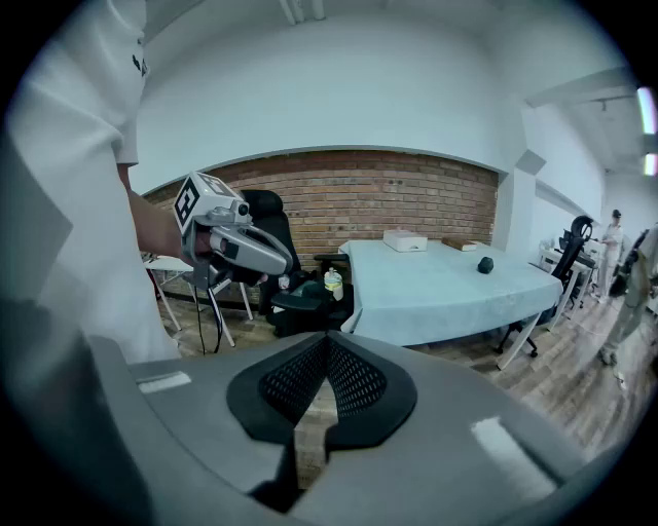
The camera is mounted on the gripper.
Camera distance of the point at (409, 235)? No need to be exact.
91 cm
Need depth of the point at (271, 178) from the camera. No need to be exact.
111 cm
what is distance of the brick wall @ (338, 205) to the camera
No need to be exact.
116 cm
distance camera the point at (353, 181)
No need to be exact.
109 cm
